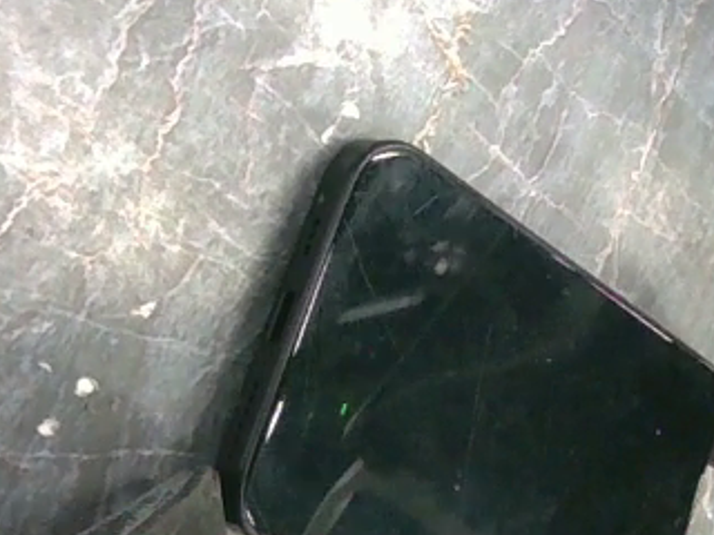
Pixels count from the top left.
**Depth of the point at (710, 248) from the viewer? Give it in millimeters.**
253 mm

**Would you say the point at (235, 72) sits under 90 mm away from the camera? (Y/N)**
N

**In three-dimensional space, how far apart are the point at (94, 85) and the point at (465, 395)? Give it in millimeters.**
86 mm

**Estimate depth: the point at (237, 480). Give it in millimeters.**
154 mm

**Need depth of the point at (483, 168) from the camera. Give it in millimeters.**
189 mm

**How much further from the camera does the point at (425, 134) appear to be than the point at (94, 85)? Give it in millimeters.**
39 mm

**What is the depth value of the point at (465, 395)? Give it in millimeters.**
184 mm

